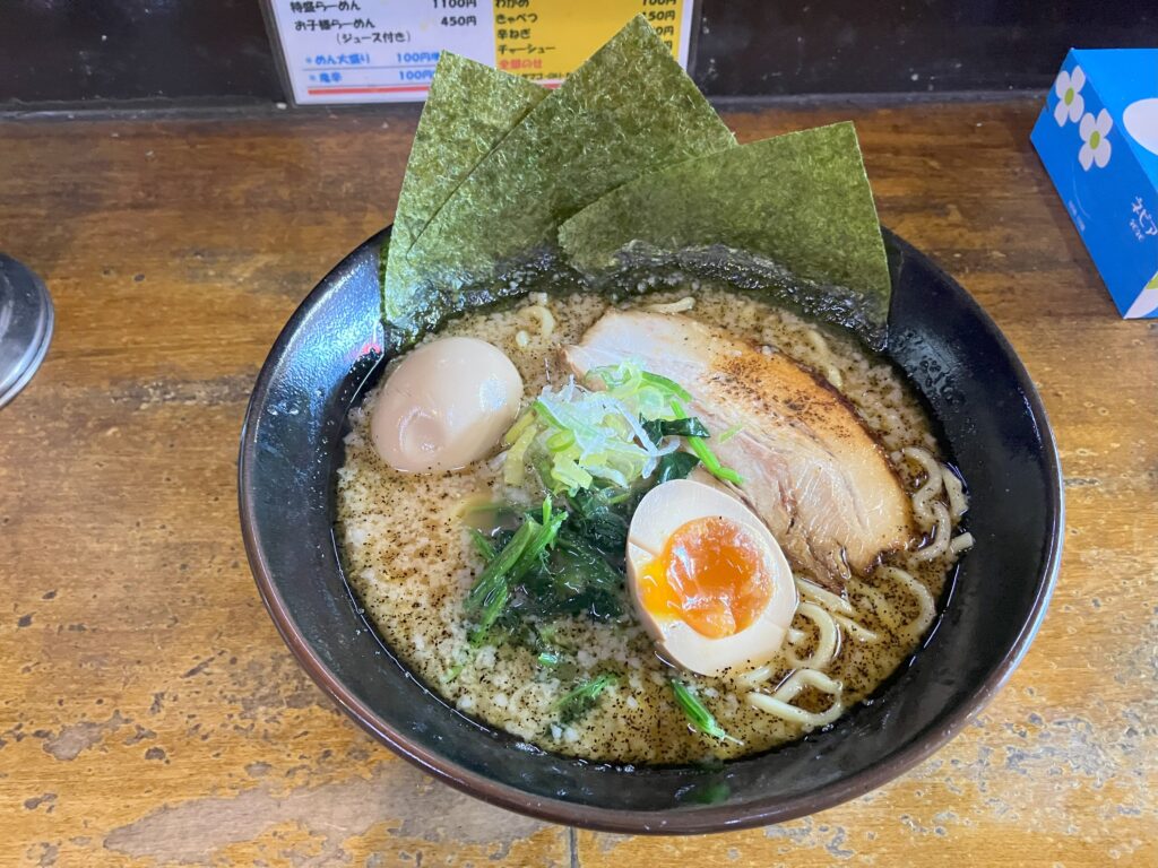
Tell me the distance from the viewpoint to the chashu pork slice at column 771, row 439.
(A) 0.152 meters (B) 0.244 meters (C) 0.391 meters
(C) 0.391 meters
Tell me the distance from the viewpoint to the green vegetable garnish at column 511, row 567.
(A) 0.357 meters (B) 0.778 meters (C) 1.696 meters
(A) 0.357 meters
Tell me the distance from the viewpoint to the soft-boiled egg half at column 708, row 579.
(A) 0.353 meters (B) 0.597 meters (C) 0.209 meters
(A) 0.353 meters
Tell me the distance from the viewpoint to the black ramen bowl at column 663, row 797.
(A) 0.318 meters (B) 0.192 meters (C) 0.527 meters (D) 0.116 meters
(A) 0.318 meters
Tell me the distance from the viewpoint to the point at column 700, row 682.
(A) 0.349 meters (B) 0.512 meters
(A) 0.349 meters
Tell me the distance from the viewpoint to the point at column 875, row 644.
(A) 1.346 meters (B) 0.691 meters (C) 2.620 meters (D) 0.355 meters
(D) 0.355 meters
